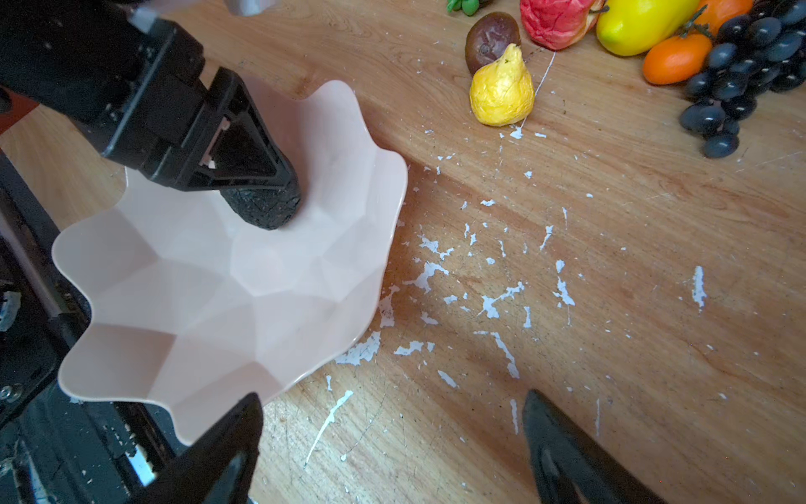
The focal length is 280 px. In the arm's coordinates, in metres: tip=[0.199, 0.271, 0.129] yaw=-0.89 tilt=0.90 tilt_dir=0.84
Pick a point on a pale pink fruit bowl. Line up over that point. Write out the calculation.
Pale pink fruit bowl: pixel (228, 305)
Going straight down, the gripper lands at: (421, 390)
Offset right in the image ≈ -0.153 m
Offset up in the image ≈ 0.059 m
Image right, in the arm's axes = (cos(yaw), sin(yaw)) = (cos(-0.89), sin(-0.89)) = (0.629, -0.777)
Image up, in the arm's axes = (-sin(yaw), cos(yaw)) = (0.777, 0.629)
Move = offset right × image right + offset up × image up = -0.153 × (0.629, -0.777) + 0.059 × (0.777, 0.629) = (-0.050, 0.156) m
Target = tip + move = (0.199, 0.271) + (-0.050, 0.156) = (0.149, 0.427) m
Distance to move = √((-0.050)² + 0.156²) = 0.164 m
Lined up already (within 0.02 m)? 0.164 ≥ 0.02, so no
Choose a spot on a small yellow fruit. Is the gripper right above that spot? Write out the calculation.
Small yellow fruit: pixel (502, 90)
Going straight down, the gripper lands at: (421, 390)
Offset right in the image ≈ 0.081 m
Offset up in the image ≈ 0.213 m
Image right, in the arm's axes = (cos(yaw), sin(yaw)) = (cos(-0.89), sin(-0.89)) = (0.629, -0.777)
Image up, in the arm's axes = (-sin(yaw), cos(yaw)) = (0.777, 0.629)
Move = offset right × image right + offset up × image up = 0.081 × (0.629, -0.777) + 0.213 × (0.777, 0.629) = (0.216, 0.071) m
Target = tip + move = (0.199, 0.271) + (0.216, 0.071) = (0.415, 0.342) m
Distance to move = √(0.216² + 0.071²) = 0.227 m
Lined up (within 0.02 m)? 0.227 ≥ 0.02, so no
